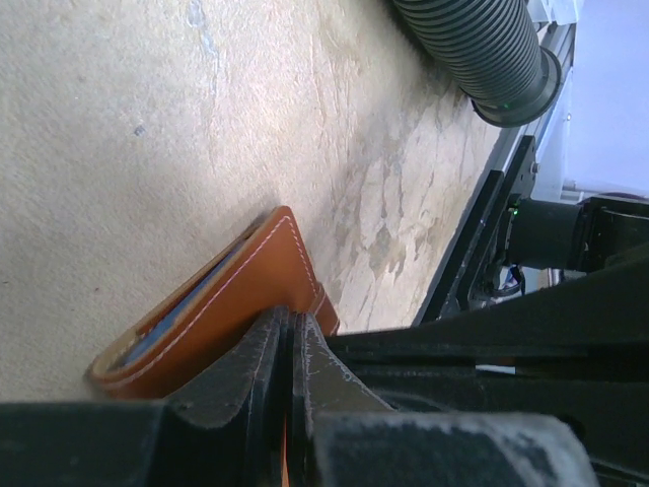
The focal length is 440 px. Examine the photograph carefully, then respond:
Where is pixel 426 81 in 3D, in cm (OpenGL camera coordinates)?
(5.6, 9.0, -24.4)

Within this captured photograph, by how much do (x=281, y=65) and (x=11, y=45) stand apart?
3.25 inches

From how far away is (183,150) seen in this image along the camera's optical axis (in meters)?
0.12

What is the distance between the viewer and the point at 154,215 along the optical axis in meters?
0.12

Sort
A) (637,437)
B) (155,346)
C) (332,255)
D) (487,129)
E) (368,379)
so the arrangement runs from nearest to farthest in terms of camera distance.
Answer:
(637,437), (155,346), (368,379), (332,255), (487,129)

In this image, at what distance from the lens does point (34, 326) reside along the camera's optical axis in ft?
0.32

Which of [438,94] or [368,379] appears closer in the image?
[368,379]

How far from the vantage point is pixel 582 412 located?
0.335ft

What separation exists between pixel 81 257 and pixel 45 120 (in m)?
0.03

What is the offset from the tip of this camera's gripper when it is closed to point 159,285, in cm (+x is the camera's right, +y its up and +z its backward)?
(-3.6, 1.3, 2.2)

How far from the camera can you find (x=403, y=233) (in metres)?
0.26

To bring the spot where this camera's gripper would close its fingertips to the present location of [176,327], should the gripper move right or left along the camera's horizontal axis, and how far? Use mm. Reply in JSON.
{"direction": "left", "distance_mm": 29}

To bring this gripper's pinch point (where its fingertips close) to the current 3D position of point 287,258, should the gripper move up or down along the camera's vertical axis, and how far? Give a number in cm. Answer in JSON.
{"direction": "up", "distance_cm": 2.0}

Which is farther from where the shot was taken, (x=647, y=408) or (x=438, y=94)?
(x=438, y=94)

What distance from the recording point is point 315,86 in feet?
0.55

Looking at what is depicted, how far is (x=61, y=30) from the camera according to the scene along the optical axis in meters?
0.09

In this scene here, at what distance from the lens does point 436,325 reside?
0.433 feet

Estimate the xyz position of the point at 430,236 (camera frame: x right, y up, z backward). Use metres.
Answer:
(0.072, 0.004, -0.299)

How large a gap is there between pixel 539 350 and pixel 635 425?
1.00 inches

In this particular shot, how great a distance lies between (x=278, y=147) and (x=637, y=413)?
0.12 metres

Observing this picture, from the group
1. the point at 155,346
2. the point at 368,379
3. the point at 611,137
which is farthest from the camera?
the point at 611,137

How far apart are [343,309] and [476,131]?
0.643 ft

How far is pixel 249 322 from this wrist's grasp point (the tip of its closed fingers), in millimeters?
13

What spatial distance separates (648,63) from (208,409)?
655 mm

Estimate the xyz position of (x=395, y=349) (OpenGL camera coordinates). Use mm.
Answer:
(22, -33, -135)

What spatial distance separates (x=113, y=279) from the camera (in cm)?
11.3

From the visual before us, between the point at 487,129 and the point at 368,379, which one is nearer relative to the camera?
the point at 368,379
